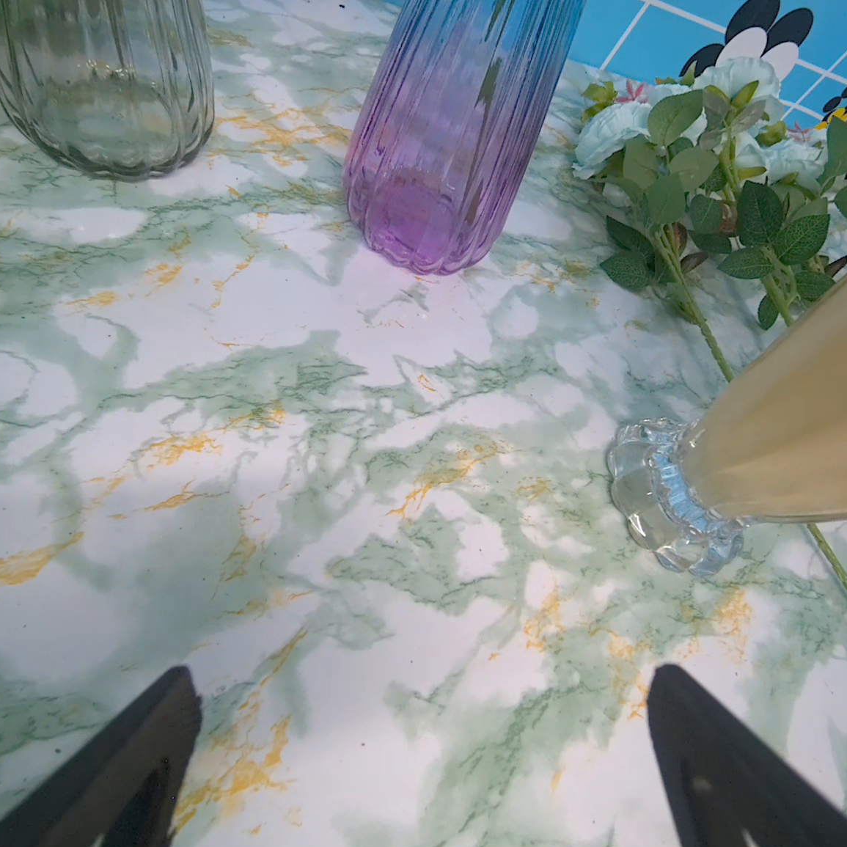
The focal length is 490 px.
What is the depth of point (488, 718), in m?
0.212
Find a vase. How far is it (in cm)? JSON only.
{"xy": [476, 56], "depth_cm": 23.8}
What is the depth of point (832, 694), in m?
0.277
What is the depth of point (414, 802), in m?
0.189
